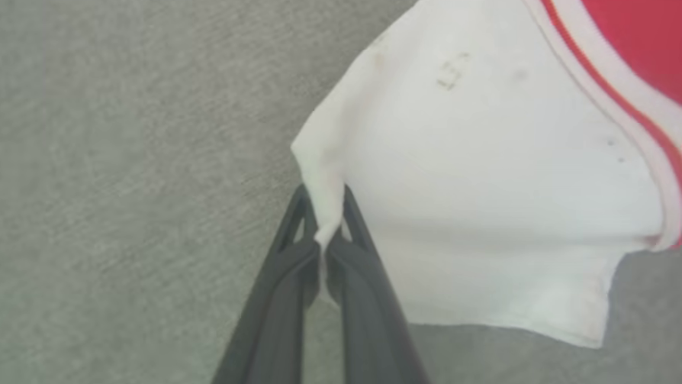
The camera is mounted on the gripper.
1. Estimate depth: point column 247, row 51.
The depth is 15 cm.
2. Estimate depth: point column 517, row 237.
The depth is 13 cm.
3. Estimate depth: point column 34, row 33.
The depth is 16 cm.
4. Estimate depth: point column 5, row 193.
The depth is 15 cm.
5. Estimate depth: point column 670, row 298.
The depth is 14 cm.
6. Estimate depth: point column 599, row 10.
The depth is 13 cm.
